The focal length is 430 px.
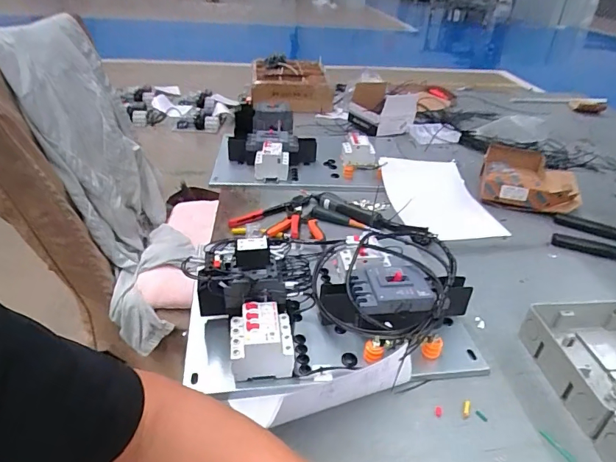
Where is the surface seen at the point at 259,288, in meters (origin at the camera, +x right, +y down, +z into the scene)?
(-0.064, 0.076, 0.569)

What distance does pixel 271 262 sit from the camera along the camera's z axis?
0.592 m

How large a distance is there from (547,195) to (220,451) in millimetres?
884

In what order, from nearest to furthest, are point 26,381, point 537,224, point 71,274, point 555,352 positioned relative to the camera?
1. point 26,381
2. point 555,352
3. point 71,274
4. point 537,224

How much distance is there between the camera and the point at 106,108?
93.9cm

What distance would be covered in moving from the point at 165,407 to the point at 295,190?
68.6 centimetres

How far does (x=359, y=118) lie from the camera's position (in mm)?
1286

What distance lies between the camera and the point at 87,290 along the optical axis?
832mm

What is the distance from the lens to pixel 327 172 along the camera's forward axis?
107.5 cm

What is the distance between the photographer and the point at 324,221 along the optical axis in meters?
0.884

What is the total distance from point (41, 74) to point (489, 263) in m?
0.908

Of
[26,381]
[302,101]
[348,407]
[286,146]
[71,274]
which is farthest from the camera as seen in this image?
[302,101]

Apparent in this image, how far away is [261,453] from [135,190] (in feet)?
2.757

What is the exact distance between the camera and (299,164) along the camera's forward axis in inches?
42.60

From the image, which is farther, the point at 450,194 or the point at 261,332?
the point at 450,194

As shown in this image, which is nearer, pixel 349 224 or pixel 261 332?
pixel 261 332

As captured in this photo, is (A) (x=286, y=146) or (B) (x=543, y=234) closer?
(B) (x=543, y=234)

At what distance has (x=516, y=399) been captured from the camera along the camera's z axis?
55.7 centimetres

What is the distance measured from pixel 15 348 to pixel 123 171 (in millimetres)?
740

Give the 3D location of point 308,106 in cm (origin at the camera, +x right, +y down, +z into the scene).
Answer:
(0.0, -40.5, 139.1)

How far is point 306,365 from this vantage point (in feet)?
1.878

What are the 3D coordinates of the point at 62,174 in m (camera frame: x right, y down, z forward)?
(-0.471, -0.108, 0.825)

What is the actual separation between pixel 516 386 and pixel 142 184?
2.957 feet
